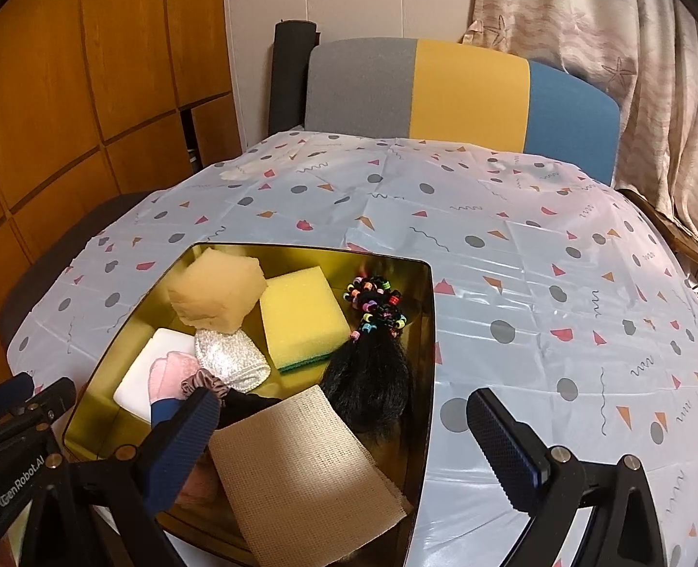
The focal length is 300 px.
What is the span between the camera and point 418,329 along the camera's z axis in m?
0.280

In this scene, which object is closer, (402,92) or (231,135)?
(402,92)

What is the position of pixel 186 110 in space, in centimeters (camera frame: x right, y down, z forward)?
(-66.4, -73.1, 94.9)

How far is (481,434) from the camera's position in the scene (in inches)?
3.38

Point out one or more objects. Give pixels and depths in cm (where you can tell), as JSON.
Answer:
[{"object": "tan sponge", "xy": [215, 291], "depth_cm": 22.4}, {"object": "beige mesh sheet", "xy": [305, 487]}, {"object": "gold tin box", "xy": [421, 351]}, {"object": "yellow sponge", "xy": [302, 316], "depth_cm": 25.7}, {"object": "white block", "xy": [139, 373], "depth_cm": 22.0}, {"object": "beaded black hairpiece", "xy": [374, 351], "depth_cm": 22.9}]

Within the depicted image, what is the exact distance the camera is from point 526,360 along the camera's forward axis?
259mm

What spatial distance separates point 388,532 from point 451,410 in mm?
113

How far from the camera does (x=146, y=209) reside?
543 millimetres

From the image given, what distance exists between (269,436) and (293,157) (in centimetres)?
65.4

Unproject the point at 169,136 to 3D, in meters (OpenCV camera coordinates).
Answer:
(-0.697, -0.593, 0.912)

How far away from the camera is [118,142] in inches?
27.15

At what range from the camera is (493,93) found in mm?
718

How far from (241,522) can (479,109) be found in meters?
1.054

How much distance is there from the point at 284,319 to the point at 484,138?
2.944 ft

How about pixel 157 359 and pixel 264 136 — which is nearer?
pixel 157 359

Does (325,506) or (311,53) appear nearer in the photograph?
(325,506)

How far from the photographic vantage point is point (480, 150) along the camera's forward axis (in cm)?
79.3

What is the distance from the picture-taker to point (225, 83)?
1.110m
